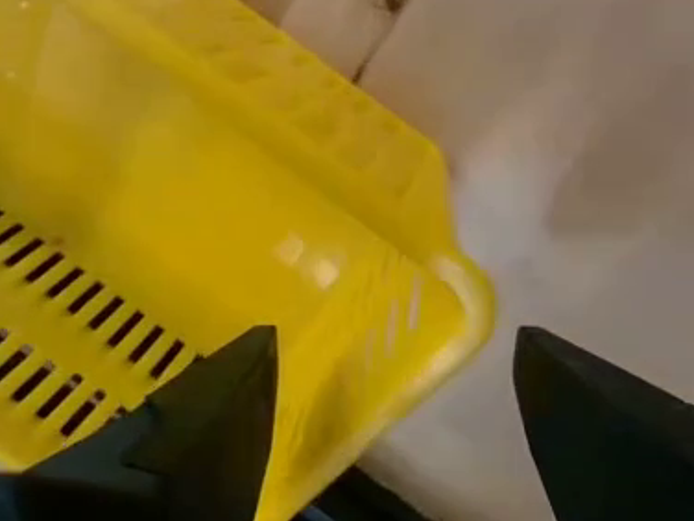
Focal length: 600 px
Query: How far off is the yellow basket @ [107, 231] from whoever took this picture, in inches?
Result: 6.8 in
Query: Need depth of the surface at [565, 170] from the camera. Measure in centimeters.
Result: 12.8 cm
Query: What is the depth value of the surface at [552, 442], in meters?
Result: 0.088 m
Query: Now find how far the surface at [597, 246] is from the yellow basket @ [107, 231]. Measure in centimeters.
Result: 13.1 cm
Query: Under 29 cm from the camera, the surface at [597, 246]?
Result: yes
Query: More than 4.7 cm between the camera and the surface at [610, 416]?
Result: yes
